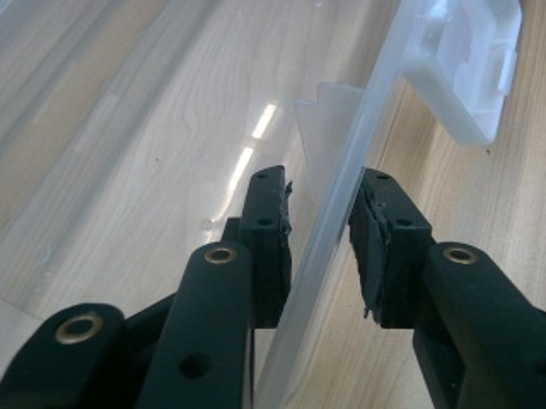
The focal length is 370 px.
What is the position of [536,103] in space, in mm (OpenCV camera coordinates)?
(140, -54, 187)

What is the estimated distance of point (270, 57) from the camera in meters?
0.230

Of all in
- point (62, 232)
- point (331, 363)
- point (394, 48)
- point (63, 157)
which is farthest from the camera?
point (63, 157)

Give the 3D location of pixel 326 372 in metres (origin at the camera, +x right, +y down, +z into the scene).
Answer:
(0.023, 0.070, 0.154)

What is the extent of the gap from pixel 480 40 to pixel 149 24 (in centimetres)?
21.5

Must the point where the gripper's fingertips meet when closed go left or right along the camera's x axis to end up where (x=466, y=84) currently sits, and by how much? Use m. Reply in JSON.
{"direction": "right", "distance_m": 0.053}

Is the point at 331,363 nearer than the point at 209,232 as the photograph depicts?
Yes

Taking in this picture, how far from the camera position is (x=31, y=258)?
0.200 m

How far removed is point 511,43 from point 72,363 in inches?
6.82

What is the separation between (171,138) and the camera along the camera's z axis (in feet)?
0.710

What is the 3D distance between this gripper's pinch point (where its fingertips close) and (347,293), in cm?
6.9

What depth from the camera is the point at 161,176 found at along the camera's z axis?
207 mm

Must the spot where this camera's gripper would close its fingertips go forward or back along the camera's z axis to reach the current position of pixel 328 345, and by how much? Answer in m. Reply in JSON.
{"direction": "forward", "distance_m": 0.047}

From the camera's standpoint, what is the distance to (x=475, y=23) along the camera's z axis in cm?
12.9

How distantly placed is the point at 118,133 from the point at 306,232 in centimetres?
12.9

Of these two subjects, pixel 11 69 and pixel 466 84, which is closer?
pixel 466 84

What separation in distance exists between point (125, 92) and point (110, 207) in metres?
0.078

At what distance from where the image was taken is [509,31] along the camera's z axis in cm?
14.0

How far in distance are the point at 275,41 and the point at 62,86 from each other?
0.142 m

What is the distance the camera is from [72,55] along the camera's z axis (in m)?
0.258

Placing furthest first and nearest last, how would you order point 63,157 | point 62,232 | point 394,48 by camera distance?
point 63,157 > point 62,232 > point 394,48

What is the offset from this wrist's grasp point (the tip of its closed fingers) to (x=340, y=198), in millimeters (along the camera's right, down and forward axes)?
(1, -4, -19)

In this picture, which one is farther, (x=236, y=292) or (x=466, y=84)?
(x=466, y=84)

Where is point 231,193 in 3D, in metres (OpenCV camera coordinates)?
(-0.022, -0.006, 0.196)

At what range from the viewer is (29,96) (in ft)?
0.815

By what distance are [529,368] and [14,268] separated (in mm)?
228

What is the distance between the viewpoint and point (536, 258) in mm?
157
